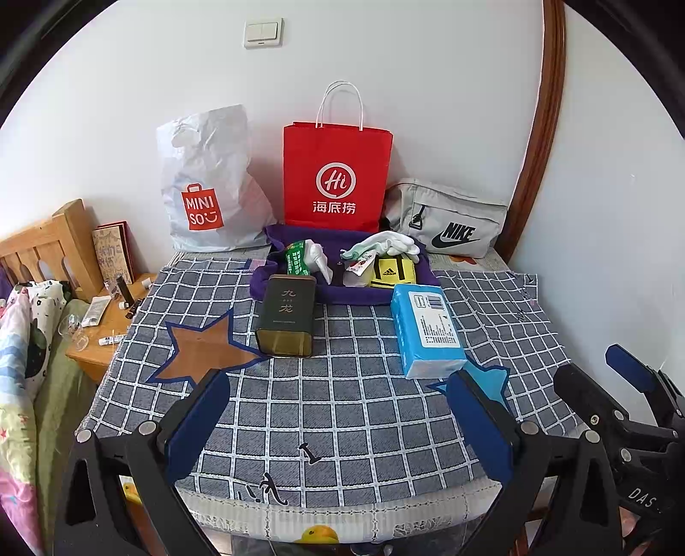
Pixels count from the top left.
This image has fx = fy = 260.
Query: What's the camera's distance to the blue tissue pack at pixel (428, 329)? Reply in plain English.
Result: Around 37.5cm.
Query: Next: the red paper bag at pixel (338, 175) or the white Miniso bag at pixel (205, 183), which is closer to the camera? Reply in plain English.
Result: The white Miniso bag, I think.
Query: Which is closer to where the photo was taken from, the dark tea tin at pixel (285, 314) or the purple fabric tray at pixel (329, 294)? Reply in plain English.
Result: The dark tea tin, it seems.
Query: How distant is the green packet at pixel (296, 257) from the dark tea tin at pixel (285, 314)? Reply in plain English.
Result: It's about 18.5cm.
